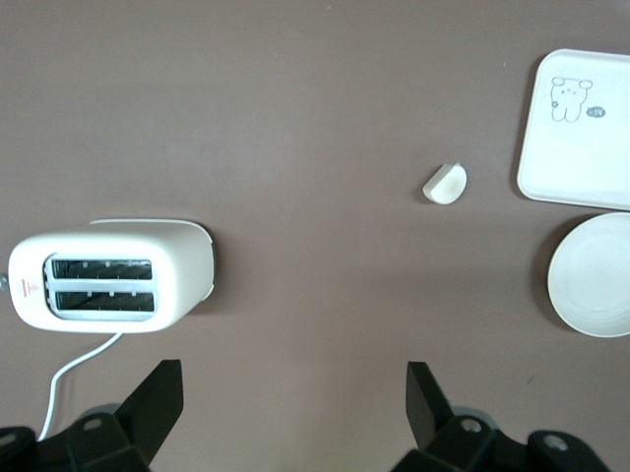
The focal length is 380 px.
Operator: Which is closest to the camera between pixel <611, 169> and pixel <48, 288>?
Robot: pixel <48, 288>
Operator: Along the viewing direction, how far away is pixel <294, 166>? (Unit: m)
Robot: approx. 0.604 m
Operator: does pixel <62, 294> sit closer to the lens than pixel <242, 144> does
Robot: yes
